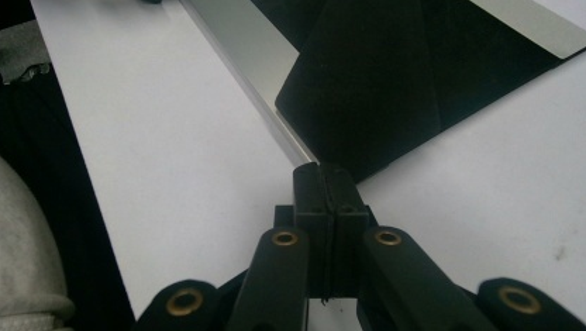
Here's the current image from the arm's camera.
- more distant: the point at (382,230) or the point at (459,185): point at (459,185)
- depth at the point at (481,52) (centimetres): 15.4
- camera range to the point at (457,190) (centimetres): 11.7
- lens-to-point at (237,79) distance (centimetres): 14.8
